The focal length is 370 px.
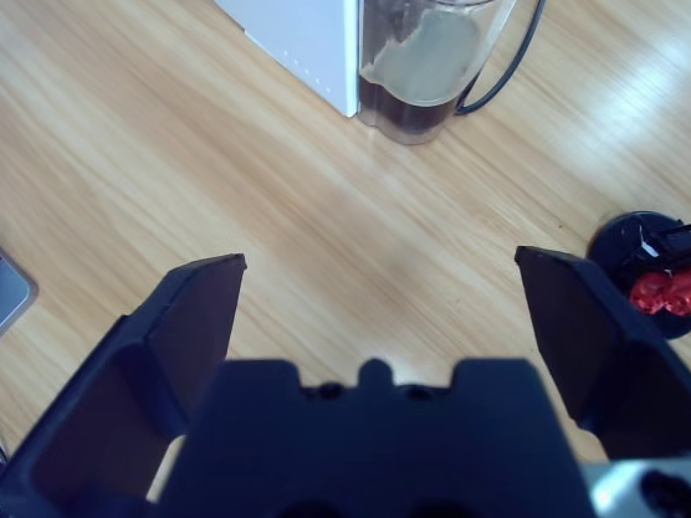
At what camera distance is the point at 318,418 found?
0.163ft

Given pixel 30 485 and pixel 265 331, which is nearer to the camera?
pixel 30 485

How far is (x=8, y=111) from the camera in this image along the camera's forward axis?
33.1 centimetres

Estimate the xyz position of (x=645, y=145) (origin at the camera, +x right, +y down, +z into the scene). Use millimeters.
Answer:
(273, -104, 318)

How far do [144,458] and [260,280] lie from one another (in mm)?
228

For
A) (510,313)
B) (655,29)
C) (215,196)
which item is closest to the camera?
(510,313)

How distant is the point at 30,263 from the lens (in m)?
0.305

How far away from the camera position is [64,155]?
322mm

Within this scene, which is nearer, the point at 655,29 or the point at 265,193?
the point at 265,193

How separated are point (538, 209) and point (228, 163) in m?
0.267

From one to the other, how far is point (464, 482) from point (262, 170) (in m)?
0.307

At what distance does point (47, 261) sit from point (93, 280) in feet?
0.131

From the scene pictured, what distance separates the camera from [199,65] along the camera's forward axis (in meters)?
0.337

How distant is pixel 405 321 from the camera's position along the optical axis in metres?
0.293

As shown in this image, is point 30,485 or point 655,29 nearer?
point 30,485

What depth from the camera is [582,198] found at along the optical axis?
31.0 cm

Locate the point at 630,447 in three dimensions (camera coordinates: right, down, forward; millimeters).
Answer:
(58, 38, 69)

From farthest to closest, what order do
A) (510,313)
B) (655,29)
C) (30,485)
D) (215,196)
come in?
(655,29), (215,196), (510,313), (30,485)

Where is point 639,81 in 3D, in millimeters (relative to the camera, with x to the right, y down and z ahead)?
(277, -169, 330)

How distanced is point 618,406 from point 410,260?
0.761 ft

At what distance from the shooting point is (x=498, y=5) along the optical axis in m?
0.190

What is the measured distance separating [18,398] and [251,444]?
1.126 ft

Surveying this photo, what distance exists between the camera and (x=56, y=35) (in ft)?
1.130
